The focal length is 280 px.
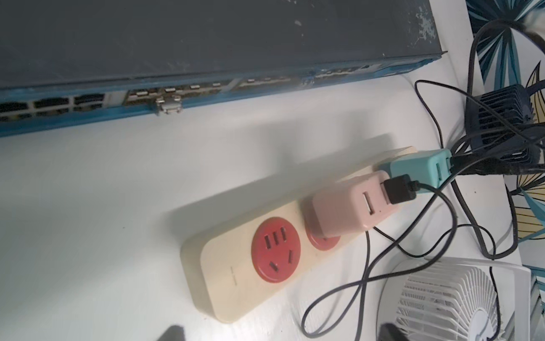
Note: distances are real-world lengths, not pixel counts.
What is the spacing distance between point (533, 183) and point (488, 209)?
0.172m

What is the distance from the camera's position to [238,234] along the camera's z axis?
162 mm

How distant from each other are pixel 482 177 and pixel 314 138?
383 mm

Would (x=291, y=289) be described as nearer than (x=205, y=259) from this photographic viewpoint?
No

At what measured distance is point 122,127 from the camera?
0.162 m

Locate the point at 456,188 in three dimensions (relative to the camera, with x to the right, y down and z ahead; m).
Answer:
(0.259, 0.024, 0.391)

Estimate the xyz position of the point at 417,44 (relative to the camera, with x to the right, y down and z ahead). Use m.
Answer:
(0.152, -0.123, 0.293)

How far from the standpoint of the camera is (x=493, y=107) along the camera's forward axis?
1.414ft

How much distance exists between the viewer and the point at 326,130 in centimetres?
25.9

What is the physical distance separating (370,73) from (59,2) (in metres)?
0.268

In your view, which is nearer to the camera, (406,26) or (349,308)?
(349,308)

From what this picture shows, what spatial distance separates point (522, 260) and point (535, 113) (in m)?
0.290

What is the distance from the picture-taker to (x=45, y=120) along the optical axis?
0.448 feet

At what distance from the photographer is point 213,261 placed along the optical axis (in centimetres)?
15.1

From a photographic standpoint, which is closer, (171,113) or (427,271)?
(171,113)

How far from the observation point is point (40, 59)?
110 millimetres

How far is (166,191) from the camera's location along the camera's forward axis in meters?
0.170
